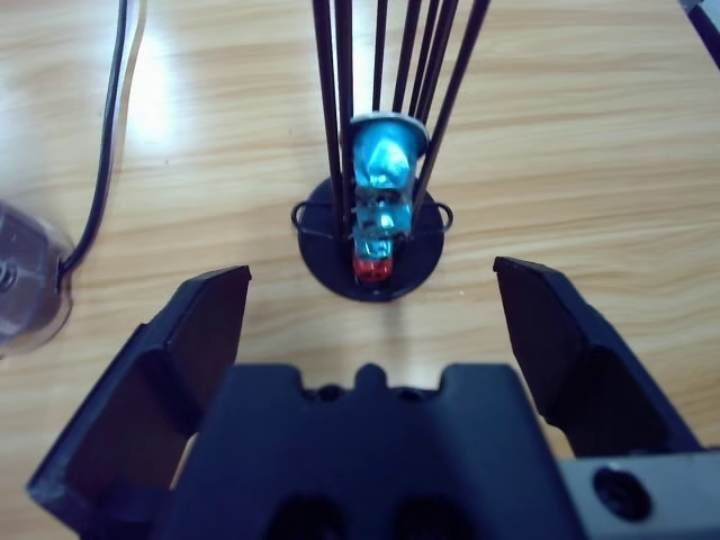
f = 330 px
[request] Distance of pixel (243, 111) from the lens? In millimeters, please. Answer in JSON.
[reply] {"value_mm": 284}
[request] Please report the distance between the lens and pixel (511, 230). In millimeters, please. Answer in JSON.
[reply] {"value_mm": 267}
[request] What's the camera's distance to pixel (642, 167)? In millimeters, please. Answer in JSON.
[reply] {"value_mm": 291}
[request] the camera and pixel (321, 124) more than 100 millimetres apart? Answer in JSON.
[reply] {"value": true}
